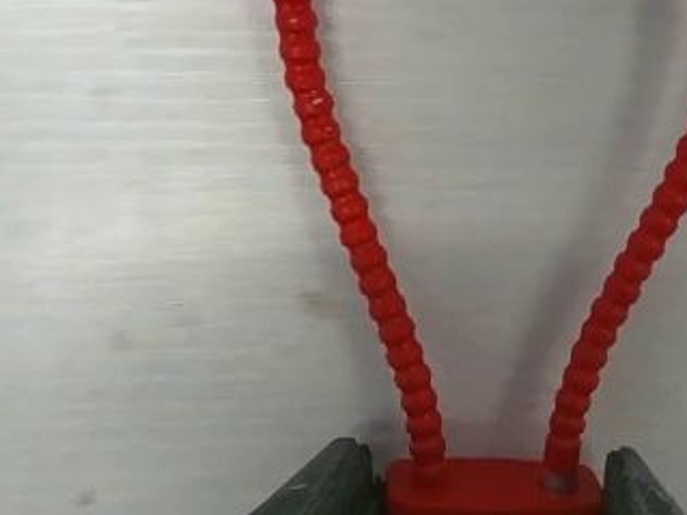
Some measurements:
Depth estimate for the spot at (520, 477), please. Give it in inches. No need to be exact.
5 inches.
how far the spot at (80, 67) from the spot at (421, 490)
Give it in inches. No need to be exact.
3 inches.
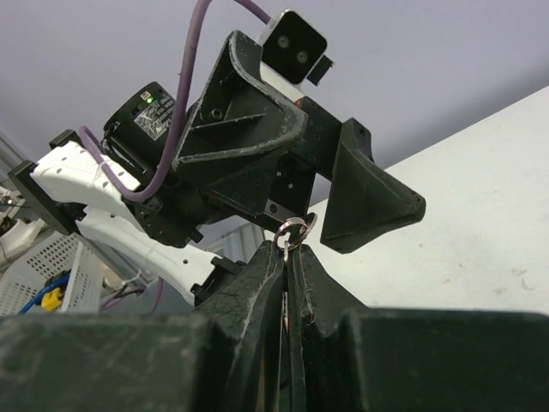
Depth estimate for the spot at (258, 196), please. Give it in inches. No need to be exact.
9 inches.
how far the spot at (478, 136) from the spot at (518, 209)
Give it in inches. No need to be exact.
9 inches.
